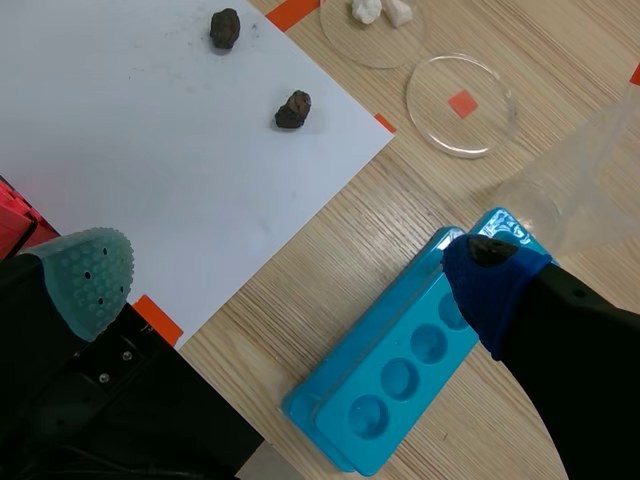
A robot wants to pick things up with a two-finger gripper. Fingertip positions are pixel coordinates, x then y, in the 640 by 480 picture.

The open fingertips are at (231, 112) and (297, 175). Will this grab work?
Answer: No

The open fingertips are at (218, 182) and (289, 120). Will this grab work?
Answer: No

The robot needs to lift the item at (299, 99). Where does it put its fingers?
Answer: [[275, 97], [314, 135]]

